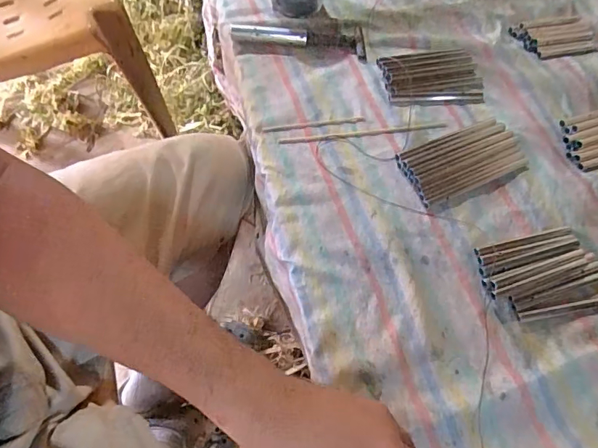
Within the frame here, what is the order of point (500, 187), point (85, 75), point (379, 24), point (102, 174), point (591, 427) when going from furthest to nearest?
point (85, 75) → point (379, 24) → point (102, 174) → point (500, 187) → point (591, 427)

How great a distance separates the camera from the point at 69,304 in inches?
10.92

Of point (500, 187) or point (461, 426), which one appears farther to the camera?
point (500, 187)

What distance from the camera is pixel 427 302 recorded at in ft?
1.294

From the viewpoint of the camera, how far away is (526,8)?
0.590 m

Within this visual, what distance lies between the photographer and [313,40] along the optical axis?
1.828ft

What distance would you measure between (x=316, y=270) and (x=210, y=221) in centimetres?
16.1

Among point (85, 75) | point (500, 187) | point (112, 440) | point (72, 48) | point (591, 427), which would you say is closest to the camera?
point (591, 427)

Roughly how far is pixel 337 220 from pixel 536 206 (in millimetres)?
202

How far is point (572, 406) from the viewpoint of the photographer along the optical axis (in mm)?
347

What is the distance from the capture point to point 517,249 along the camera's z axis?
413 mm

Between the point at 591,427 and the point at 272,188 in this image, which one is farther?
the point at 272,188

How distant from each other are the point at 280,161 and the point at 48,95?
948 millimetres

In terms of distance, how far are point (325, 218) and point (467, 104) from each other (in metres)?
0.227

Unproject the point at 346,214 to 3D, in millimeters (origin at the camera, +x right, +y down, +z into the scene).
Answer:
(48, -10, 440)

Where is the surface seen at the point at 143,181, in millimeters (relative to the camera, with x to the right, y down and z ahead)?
(-170, -46, 497)

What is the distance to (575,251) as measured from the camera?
0.408 metres

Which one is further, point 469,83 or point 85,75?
point 85,75

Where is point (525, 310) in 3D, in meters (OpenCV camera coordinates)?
(0.202, 0.077, 0.387)

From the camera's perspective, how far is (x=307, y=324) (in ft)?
1.265

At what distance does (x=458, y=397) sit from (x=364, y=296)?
11.2 cm

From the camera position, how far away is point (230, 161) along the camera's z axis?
0.563 meters

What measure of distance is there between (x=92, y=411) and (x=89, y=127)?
2.925ft
